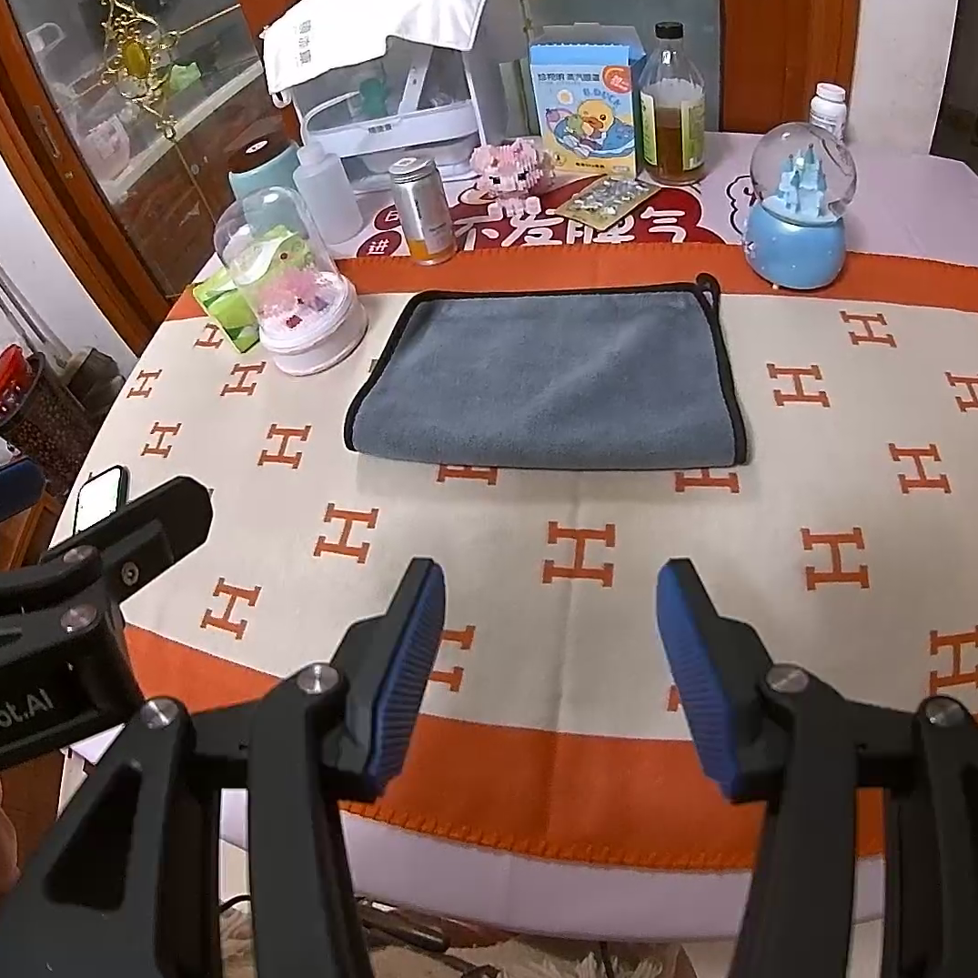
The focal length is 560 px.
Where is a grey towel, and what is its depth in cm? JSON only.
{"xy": [580, 378], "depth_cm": 43.4}
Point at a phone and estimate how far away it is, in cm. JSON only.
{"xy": [100, 497], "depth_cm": 43.5}
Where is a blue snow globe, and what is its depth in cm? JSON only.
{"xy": [802, 172], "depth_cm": 41.7}
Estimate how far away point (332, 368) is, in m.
0.500
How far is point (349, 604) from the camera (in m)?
0.359
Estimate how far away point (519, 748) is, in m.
0.291
